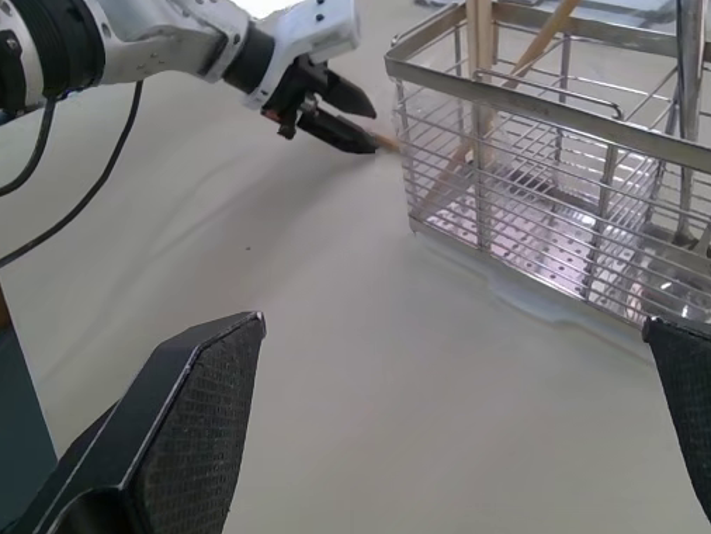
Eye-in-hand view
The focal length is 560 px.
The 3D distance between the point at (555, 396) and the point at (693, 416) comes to 225 mm.
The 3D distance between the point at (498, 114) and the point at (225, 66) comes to 207 mm.
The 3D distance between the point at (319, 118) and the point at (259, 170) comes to 78 mm.
